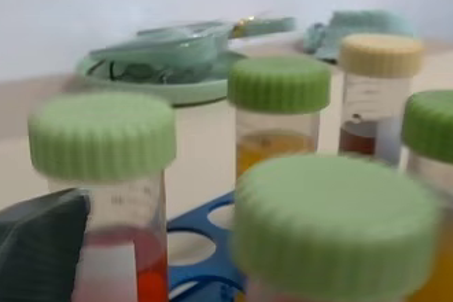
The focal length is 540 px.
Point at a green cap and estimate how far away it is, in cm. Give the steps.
Position in the image: (337, 229)
Edge pixels: (234, 220), (433, 240)
Apparent span = sqrt((433 - 234)^2 + (240 - 220)^2) = 200 px
Actual span: about 3.2 cm
Distance = focal length * actual span / apparent span = 540 * 3.2 / 200 = 8.6 cm
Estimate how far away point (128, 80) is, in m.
0.569
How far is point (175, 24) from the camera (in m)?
0.734
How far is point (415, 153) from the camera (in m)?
0.140
